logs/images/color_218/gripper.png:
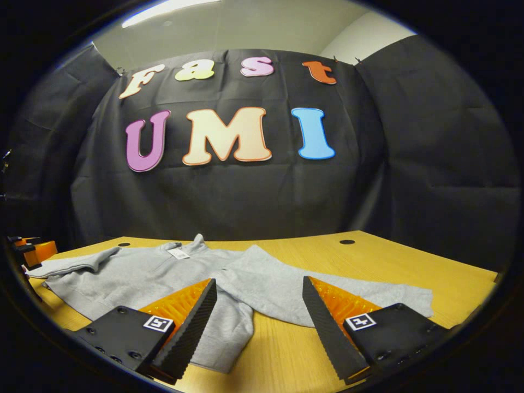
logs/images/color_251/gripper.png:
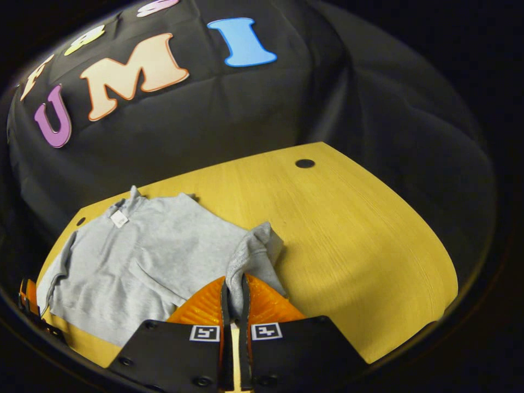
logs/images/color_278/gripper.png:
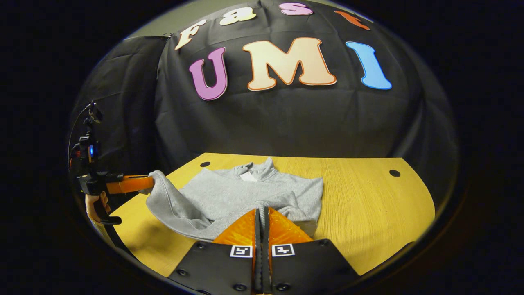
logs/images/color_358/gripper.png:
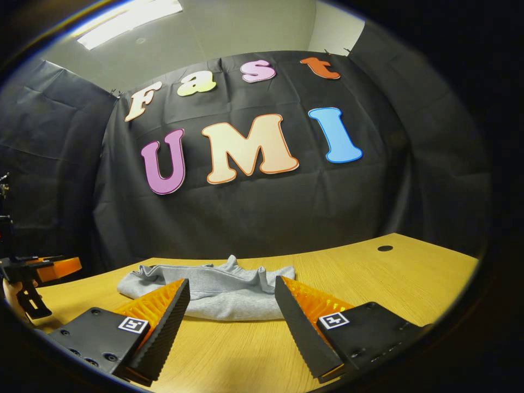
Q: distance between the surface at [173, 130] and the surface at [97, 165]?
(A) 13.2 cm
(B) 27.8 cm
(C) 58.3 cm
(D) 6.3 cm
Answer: C
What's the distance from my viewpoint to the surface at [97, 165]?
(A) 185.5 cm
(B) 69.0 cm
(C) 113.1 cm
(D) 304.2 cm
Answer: B
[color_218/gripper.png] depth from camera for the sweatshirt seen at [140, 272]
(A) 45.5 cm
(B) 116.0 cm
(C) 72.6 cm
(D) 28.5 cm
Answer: D
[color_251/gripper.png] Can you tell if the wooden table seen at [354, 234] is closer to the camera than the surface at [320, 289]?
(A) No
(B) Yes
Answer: A
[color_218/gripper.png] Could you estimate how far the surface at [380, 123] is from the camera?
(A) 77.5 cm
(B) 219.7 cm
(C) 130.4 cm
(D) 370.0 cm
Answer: A
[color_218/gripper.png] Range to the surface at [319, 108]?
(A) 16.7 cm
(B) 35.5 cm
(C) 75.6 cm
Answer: C
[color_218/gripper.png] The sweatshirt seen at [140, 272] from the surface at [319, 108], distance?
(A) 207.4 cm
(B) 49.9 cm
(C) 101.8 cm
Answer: C
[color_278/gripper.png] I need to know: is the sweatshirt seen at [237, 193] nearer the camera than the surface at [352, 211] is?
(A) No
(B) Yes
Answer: A
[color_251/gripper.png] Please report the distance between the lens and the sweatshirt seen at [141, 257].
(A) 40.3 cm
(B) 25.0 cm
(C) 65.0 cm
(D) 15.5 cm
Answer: B
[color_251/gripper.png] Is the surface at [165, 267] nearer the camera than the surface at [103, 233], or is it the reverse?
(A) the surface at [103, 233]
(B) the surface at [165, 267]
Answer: B
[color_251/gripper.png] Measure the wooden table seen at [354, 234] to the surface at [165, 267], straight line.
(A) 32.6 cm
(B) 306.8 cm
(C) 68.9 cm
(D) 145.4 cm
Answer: A
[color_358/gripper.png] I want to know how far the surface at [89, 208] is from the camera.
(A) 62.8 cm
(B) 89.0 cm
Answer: A
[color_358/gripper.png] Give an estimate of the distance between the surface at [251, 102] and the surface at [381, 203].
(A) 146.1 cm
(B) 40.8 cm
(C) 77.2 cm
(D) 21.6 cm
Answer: C
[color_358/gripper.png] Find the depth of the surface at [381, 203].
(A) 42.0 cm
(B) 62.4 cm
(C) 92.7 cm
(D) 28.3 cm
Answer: B
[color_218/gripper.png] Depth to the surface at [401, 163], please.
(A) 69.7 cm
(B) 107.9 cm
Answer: A
